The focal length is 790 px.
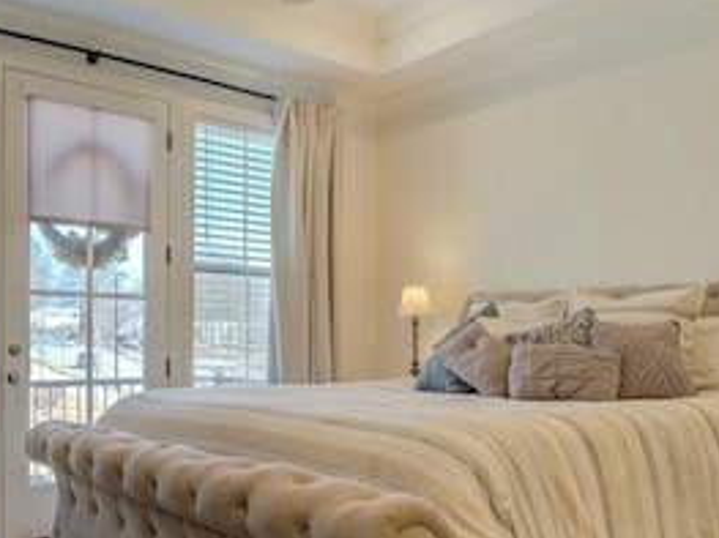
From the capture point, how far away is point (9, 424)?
3.89 m

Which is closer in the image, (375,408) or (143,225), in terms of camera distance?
(375,408)

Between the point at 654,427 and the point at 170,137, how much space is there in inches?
130

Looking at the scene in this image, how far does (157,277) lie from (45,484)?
4.17ft

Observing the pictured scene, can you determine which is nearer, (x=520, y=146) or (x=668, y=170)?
(x=668, y=170)

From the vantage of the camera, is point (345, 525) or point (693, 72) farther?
point (693, 72)

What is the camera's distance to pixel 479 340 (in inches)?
124

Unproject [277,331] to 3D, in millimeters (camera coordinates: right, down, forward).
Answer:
(-511, 409, 4895)

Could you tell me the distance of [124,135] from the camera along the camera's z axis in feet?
14.6

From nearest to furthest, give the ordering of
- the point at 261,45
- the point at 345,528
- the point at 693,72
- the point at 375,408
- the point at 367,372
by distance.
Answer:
1. the point at 345,528
2. the point at 375,408
3. the point at 693,72
4. the point at 261,45
5. the point at 367,372

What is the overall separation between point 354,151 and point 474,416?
370 cm

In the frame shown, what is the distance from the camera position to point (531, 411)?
2202 millimetres

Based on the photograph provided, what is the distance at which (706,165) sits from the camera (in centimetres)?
376

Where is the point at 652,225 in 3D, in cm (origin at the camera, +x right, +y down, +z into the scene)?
(144, -20, 394)

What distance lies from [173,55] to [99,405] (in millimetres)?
2006

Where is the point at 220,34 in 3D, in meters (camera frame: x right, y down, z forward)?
(-0.75, -1.24, 4.41)

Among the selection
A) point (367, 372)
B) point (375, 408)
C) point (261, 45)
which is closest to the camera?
point (375, 408)

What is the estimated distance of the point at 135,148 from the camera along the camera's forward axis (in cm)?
447

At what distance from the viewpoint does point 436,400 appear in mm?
2668

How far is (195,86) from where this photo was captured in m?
4.73

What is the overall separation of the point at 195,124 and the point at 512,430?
339 cm

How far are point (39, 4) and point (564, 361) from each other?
3.07 meters

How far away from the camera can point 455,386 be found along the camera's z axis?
3.10 meters
